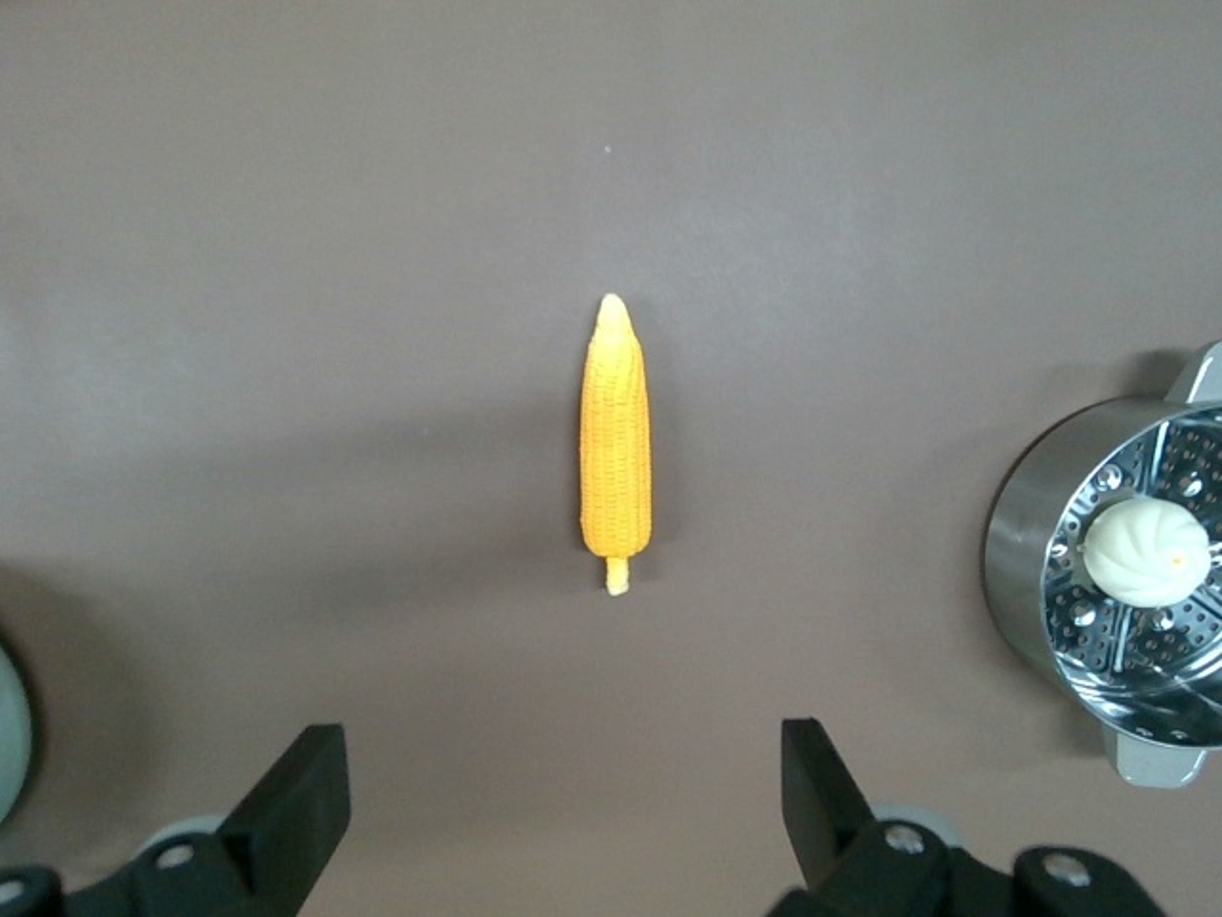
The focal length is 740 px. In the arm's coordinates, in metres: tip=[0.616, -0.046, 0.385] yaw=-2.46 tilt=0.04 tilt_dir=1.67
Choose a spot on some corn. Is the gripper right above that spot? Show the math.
Corn: pixel (617, 472)
Where the gripper would land: (604, 476)
Gap right in the picture ≈ 0.008 m
Gap up in the picture ≈ 0.002 m
Picture right, in the arm's axes = (cos(yaw), sin(yaw)) = (cos(-2.46), sin(-2.46)) = (-0.777, -0.630)
Picture up, in the arm's axes = (-sin(yaw), cos(yaw)) = (0.630, -0.777)
Move = gap right × picture right + gap up × picture up = 0.008 × (-0.777, -0.630) + 0.002 × (0.630, -0.777) = (-0.005, -0.007) m
Target = tip + move = (0.616, -0.046) + (-0.005, -0.007) = (0.611, -0.053) m
Distance to move = √((-0.005)² + (-0.007)²) = 0.009 m
Lined up (within 0.02 m)? 0.009 < 0.02, so yes
